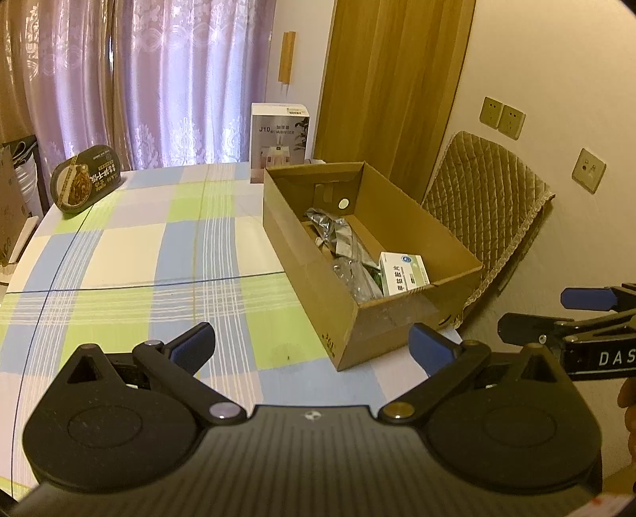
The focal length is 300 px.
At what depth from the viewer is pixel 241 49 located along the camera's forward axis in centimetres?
120.5

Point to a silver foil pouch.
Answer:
(334, 231)

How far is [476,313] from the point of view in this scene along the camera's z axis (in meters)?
0.926

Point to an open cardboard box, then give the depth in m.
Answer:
(302, 275), 0.407 m

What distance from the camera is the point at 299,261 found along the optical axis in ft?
1.344

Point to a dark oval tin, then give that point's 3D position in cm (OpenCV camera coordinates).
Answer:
(86, 181), at (-53.7, -17.1, 53.5)

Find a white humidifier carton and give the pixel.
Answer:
(278, 143)

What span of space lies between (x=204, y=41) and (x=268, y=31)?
0.324 m

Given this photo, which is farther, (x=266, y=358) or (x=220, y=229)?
(x=220, y=229)

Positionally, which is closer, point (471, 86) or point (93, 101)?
point (471, 86)

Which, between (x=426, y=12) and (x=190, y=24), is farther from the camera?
(x=190, y=24)

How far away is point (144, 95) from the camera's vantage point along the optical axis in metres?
1.186

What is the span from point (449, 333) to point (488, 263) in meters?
0.465

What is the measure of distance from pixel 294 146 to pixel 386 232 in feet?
1.006

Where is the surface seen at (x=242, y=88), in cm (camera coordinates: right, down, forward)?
(-37.1, -86.0, 134.9)

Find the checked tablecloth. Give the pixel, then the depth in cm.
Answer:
(119, 259), 46.0 cm

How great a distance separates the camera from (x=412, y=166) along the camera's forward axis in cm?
102.4

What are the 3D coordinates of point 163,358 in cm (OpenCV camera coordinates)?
(-4.6, 3.2, 8.0)

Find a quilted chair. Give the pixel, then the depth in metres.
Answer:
[485,199], 0.774 metres

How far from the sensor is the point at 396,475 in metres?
0.041

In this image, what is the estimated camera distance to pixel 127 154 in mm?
1298

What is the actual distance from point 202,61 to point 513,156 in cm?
142.1

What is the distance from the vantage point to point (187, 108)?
1.336 metres
